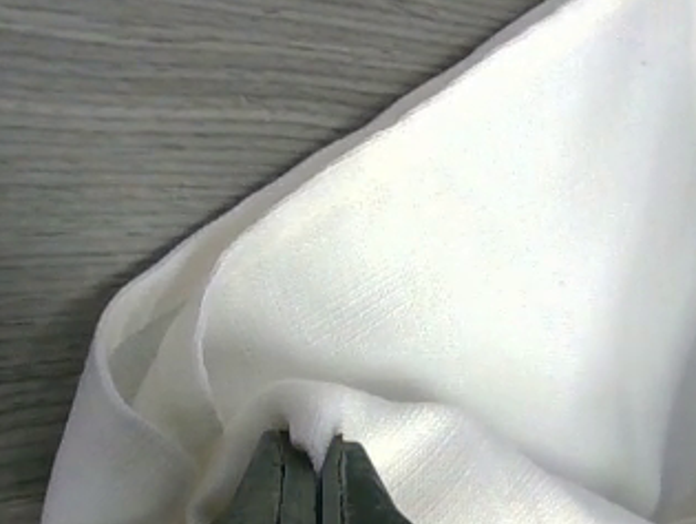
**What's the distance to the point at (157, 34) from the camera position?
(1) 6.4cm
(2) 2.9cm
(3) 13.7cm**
3

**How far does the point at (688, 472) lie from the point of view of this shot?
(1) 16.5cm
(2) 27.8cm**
2

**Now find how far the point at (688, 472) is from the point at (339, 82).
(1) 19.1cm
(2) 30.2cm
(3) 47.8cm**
1

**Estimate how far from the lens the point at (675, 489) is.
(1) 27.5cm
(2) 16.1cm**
1

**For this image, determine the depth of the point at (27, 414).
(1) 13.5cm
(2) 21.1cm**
1

